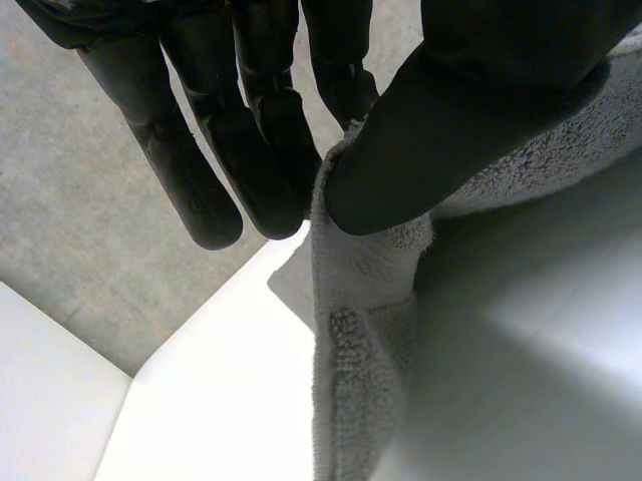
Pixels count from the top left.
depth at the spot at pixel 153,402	50.8 cm.
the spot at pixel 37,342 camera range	54.4 cm.
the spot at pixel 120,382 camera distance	62.0 cm.
